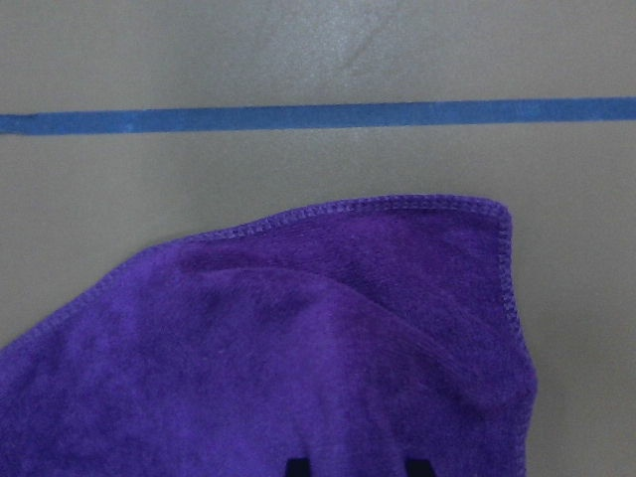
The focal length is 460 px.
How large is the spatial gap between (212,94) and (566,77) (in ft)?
0.499

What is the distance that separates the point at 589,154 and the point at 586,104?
2.2cm

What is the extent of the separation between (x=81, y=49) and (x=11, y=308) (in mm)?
115

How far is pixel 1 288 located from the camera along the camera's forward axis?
192 mm

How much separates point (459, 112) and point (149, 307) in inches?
5.96

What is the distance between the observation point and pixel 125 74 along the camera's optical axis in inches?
7.85

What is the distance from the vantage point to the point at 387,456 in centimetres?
16.4

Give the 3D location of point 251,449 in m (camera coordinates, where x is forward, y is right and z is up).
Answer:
(0.172, -0.025, -0.080)

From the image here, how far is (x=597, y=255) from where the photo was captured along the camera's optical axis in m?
0.189

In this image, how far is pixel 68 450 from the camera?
0.179 metres

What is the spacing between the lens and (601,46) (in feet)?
0.646

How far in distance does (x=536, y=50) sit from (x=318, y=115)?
0.098 metres

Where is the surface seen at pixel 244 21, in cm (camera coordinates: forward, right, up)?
(20.1, -3.2, 9.4)

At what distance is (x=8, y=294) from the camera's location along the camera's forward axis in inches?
7.54

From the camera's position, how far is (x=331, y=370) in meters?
0.167

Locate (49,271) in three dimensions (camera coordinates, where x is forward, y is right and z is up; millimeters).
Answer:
(192, -113, -15)

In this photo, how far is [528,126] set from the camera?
0.194m

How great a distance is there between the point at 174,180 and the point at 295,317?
78 millimetres
